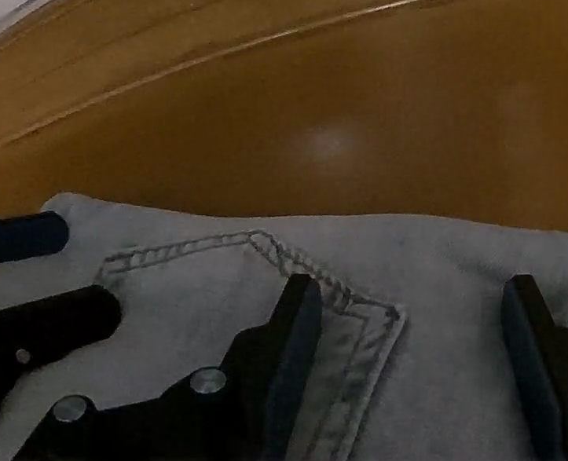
[INFO] the point at (313, 95) distance from lens: 0.251m.
[INFO] pixel of the jeans: (444, 409)
[INFO] the point at (300, 150) range from camera: 0.228m.
